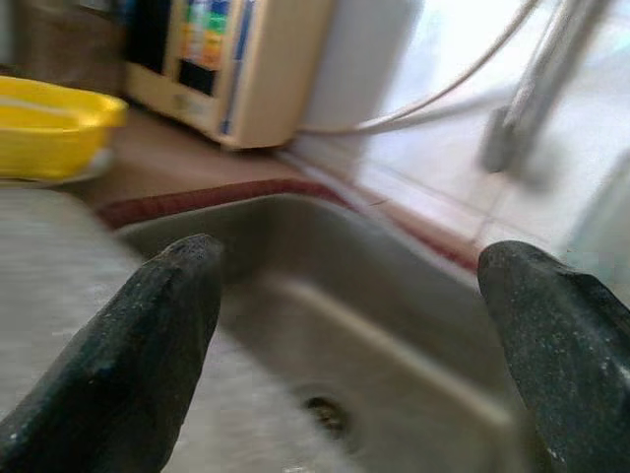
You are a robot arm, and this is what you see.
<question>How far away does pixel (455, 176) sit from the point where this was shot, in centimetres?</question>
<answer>51.5</answer>
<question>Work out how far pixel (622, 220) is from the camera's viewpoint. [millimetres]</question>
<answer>381</answer>
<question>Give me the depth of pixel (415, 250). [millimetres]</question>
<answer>462</answer>
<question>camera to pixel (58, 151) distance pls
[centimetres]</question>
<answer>28.6</answer>
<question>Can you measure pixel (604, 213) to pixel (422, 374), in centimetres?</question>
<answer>26.6</answer>
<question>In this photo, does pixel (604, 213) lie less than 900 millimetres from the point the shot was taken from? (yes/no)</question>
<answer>Yes.</answer>
